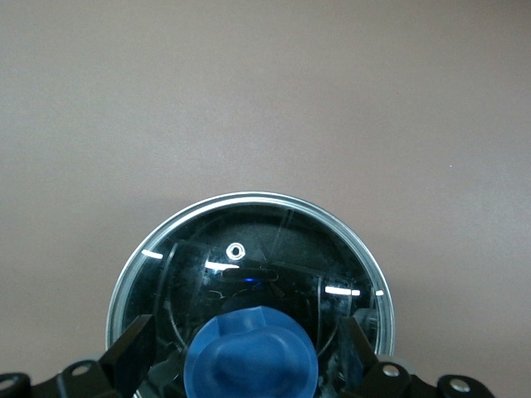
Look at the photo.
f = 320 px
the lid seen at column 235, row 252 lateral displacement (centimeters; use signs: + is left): 1.0
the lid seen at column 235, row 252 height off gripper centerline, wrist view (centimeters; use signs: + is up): 2.9
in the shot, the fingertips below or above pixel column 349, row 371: above
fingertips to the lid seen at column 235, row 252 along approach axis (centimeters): 3.4
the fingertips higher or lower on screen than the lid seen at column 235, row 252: lower
